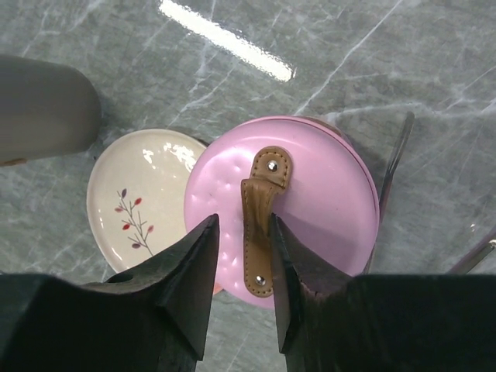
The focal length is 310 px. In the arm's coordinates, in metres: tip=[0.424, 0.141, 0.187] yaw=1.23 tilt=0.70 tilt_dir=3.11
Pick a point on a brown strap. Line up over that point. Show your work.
Brown strap: pixel (267, 181)
Where the gripper would land: (246, 218)
Error right in the picture ≈ 0.011 m
Error up in the picture ≈ 0.020 m
Picture right, in the arm's axes = (cos(yaw), sin(yaw)) = (cos(1.23), sin(1.23)) = (0.334, 0.942)
Picture up, in the arm's axes = (-sin(yaw), cos(yaw)) = (-0.942, 0.334)
Move = error right * picture right + error up * picture up = 0.011 * (0.334, 0.942) + 0.020 * (-0.942, 0.334) = (-0.015, 0.017) m
Target = tip + move = (0.424, 0.141) + (-0.015, 0.017) = (0.409, 0.158) m
Length of the move = sqrt((-0.015)^2 + 0.017^2) = 0.023 m
Lined up before moving (within 0.02 m)? 0.023 >= 0.02, so no
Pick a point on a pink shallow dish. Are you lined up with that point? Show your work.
Pink shallow dish: pixel (328, 205)
Where the gripper would land: (246, 218)
Error right in the picture ≈ 0.039 m
Error up in the picture ≈ 0.009 m
Picture right, in the arm's axes = (cos(yaw), sin(yaw)) = (cos(1.23), sin(1.23)) = (0.334, 0.942)
Picture up, in the arm's axes = (-sin(yaw), cos(yaw)) = (-0.942, 0.334)
Move = error right * picture right + error up * picture up = 0.039 * (0.334, 0.942) + 0.009 * (-0.942, 0.334) = (0.005, 0.040) m
Target = tip + move = (0.424, 0.141) + (0.005, 0.040) = (0.429, 0.181) m
Length of the move = sqrt(0.005^2 + 0.040^2) = 0.040 m
Lined up (within 0.02 m)? 0.040 >= 0.02, so no
